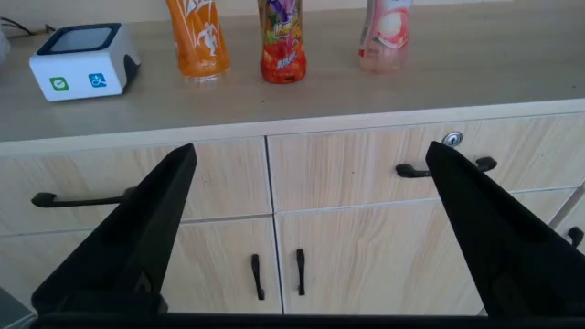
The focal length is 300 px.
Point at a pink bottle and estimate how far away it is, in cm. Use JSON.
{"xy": [388, 38], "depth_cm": 38.0}
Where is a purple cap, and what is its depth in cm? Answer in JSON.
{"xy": [281, 44], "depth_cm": 35.9}
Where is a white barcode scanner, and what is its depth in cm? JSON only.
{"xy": [80, 61], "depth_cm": 34.8}
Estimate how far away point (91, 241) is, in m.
0.07
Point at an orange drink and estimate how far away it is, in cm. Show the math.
Pixel: (198, 41)
Endpoints: (175, 43), (223, 34)
Span in the image = sqrt((223 - 175)**2 + (43 - 34)**2) = 49 px
Real span ~ 5.8 cm
Distance = focal length * real span / span in the image = 300 * 5.8 / 49 = 35.5 cm
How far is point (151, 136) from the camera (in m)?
0.32
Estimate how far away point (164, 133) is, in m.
0.32
